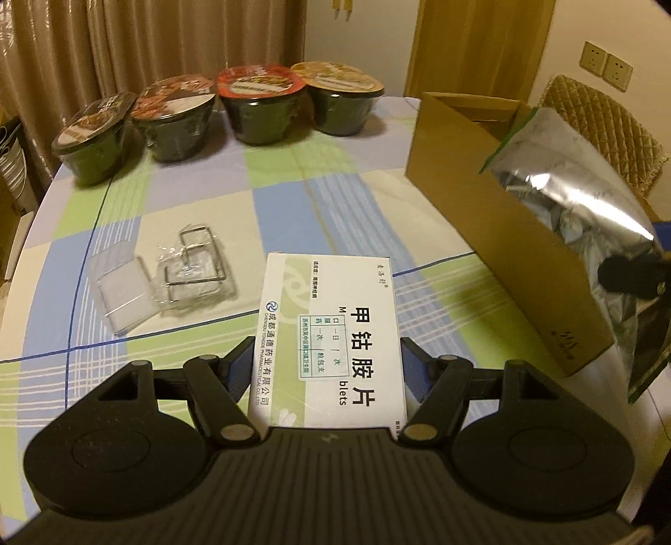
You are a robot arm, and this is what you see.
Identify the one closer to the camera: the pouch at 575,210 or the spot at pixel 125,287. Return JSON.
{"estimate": "pouch at 575,210"}
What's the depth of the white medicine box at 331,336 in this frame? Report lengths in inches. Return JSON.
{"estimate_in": 5.7}
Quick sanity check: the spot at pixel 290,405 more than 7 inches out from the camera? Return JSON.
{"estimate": false}
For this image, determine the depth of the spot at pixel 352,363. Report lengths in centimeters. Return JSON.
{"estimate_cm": 13.6}
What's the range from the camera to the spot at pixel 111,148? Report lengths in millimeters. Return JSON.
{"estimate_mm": 352}
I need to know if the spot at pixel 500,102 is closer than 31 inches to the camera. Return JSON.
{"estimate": true}
